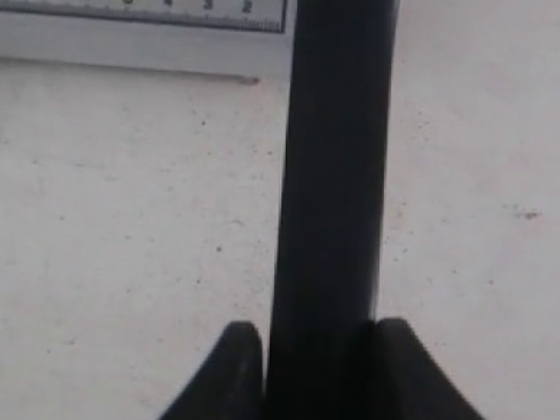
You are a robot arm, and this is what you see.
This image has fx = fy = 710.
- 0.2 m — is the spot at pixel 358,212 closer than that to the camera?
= Yes.
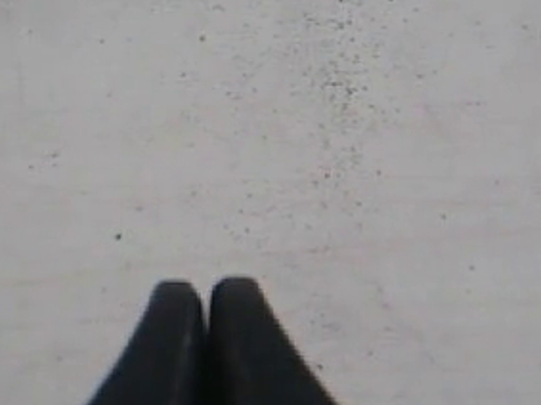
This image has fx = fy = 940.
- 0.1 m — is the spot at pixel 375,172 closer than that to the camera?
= No.
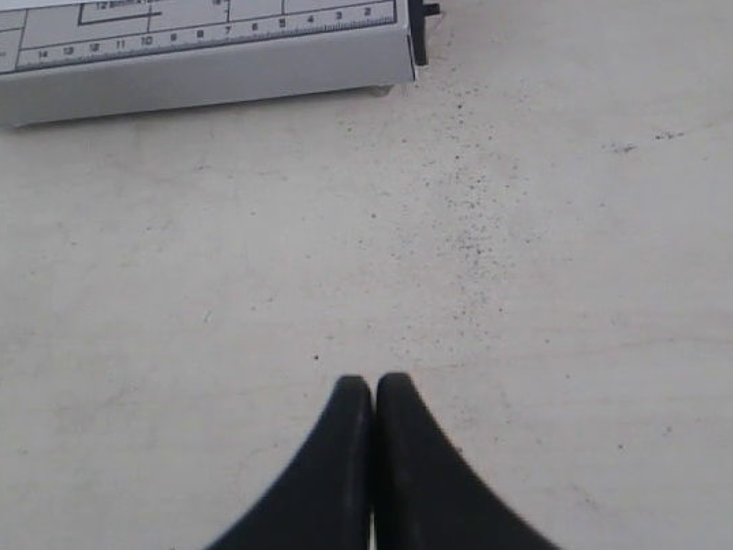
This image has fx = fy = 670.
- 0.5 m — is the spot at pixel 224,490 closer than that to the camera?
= Yes.
